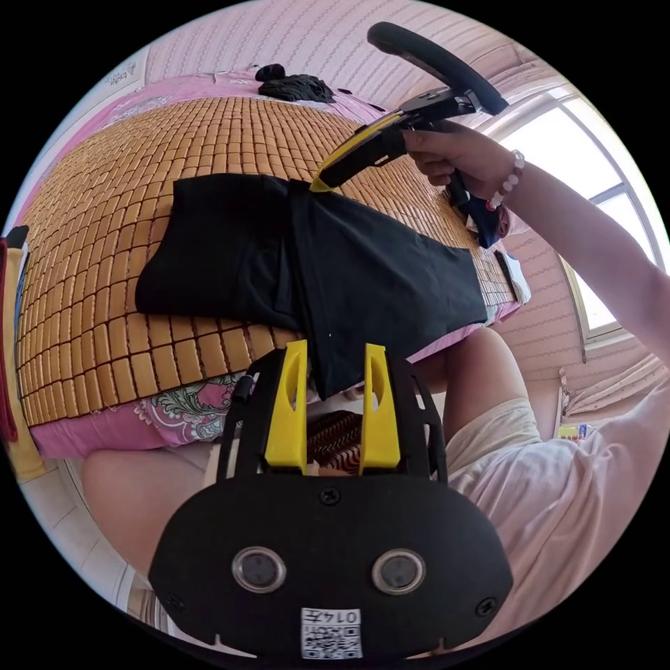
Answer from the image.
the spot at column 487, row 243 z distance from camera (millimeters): 513
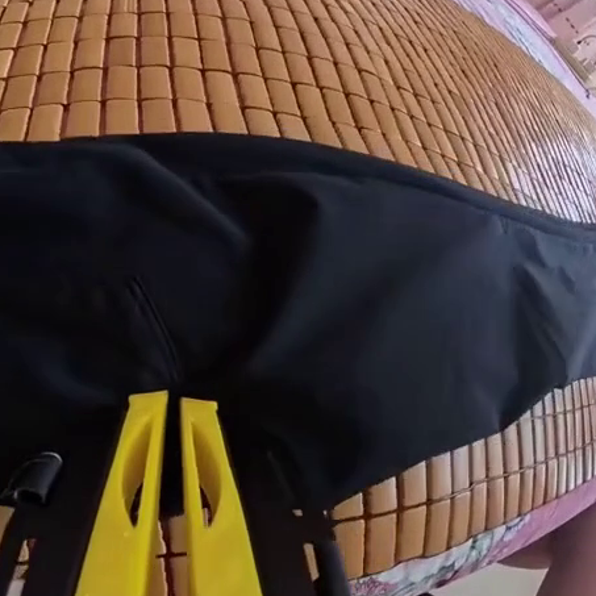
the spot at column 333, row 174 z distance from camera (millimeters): 234
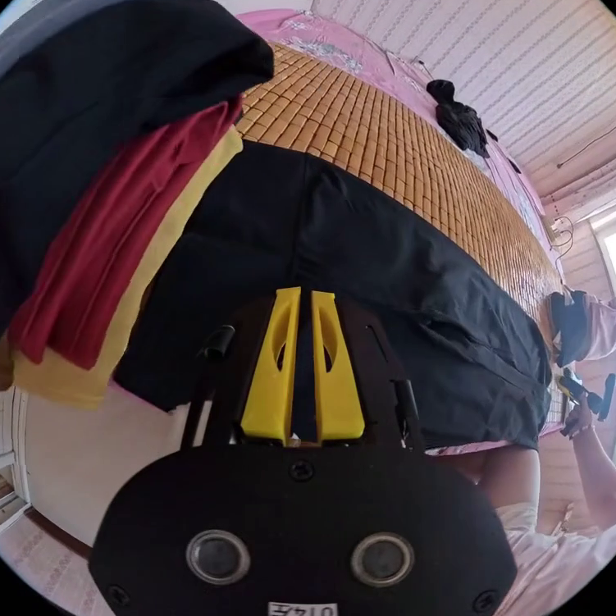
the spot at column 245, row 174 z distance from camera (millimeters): 242
